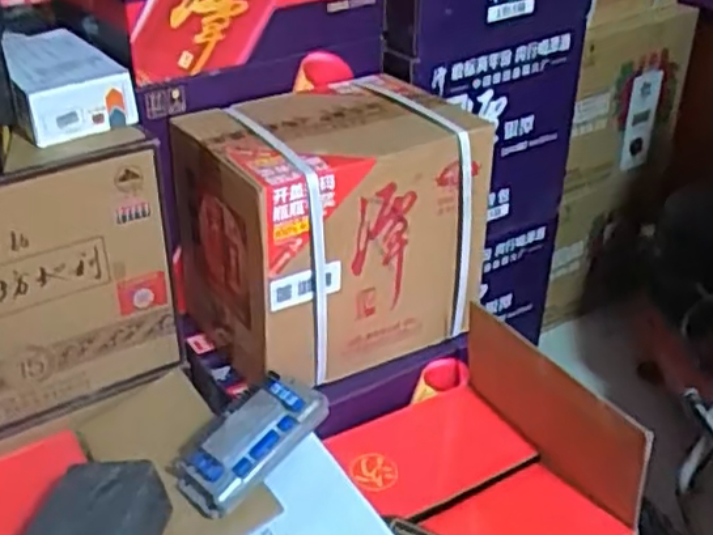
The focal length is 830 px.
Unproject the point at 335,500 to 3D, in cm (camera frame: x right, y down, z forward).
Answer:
(-2.1, 23.4, 83.7)

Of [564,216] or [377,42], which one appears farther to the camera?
[564,216]

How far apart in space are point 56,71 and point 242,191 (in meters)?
0.264

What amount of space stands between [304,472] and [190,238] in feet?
1.042

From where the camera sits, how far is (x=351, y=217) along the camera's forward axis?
0.900 metres

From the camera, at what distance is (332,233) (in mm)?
898

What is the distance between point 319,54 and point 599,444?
0.562 m

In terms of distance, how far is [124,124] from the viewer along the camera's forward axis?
911 millimetres

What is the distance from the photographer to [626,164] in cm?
156.6

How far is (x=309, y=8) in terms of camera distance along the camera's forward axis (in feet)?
3.303

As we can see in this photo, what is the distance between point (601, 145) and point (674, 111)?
0.157 m

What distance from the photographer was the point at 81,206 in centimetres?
85.9

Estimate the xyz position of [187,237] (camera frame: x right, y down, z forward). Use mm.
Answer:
(-205, -37, 998)

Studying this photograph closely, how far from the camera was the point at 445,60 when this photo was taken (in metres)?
1.104

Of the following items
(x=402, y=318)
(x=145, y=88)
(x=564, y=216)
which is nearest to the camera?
(x=145, y=88)

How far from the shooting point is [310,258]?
0.889 meters

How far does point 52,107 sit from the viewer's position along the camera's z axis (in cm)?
85.6

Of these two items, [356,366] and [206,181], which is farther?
[356,366]

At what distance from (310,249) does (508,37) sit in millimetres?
479

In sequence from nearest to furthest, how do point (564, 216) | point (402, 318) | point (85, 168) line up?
1. point (85, 168)
2. point (402, 318)
3. point (564, 216)

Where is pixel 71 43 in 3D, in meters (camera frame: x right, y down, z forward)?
(-0.339, -0.266, 0.963)

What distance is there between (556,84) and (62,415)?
0.845 metres
